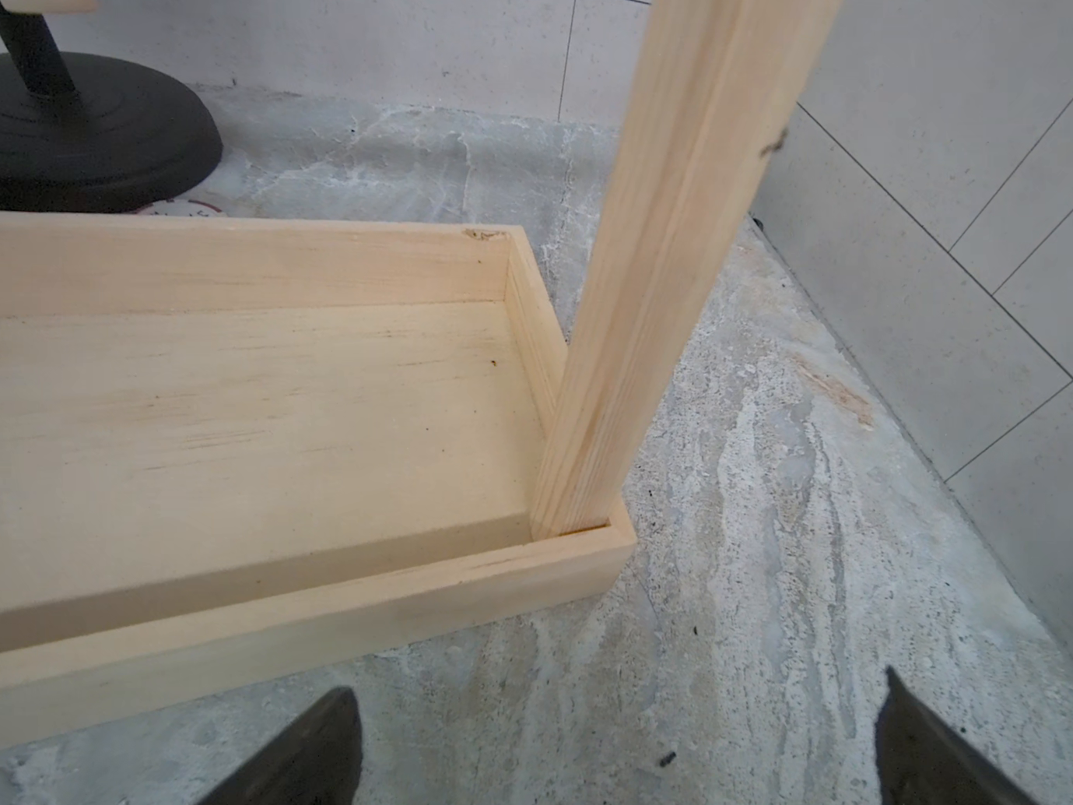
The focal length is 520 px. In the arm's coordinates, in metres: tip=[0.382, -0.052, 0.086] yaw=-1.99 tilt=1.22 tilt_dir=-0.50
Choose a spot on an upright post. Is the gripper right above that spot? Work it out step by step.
Upright post: at (696, 203)
Spot straight below the gripper: (556, 792)
Offset right in the picture ≈ -0.001 m
Offset up in the picture ≈ 0.053 m
Picture right, in the arm's axes = (cos(yaw), sin(yaw)) = (cos(-1.99), sin(-1.99)) = (-0.407, -0.913)
Picture up, in the arm's axes = (-sin(yaw), cos(yaw)) = (0.913, -0.407)
Move = offset right · picture right + offset up · picture up = -0.001 · (-0.407, -0.913) + 0.053 · (0.913, -0.407) = (0.049, -0.021) m
New position = tip + move = (0.382, -0.052) + (0.049, -0.021) = (0.431, -0.073) m
Length of the move = √(0.049² + (-0.021)²) = 0.053 m
Lined up (within 0.02 m)? 0.053 ≥ 0.02, so no
